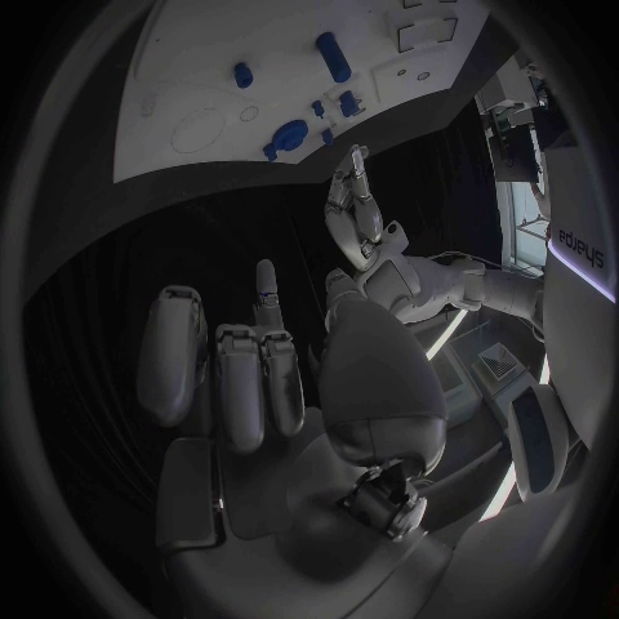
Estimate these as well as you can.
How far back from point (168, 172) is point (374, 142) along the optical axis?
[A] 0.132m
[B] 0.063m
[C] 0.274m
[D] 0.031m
[C] 0.274m
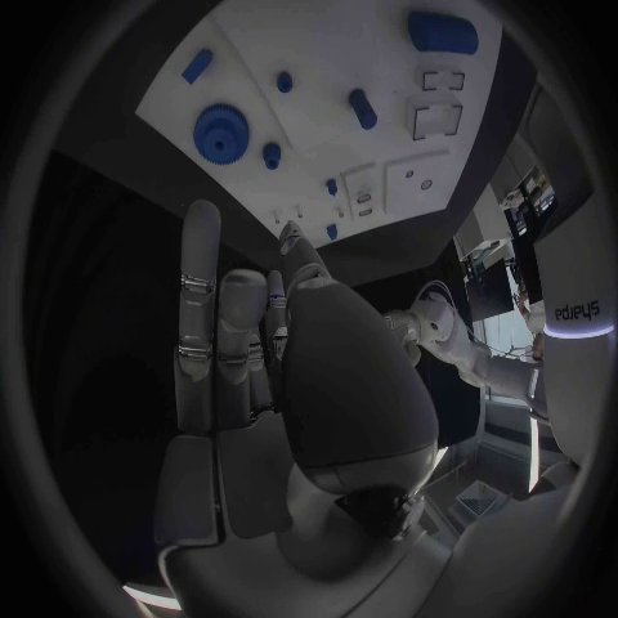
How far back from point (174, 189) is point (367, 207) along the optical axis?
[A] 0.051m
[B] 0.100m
[B] 0.100m
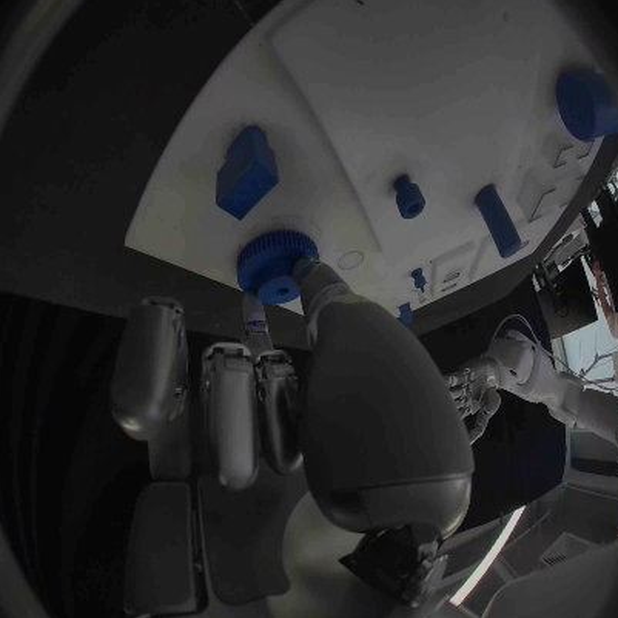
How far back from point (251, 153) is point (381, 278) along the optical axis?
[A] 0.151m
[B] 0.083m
[A] 0.151m
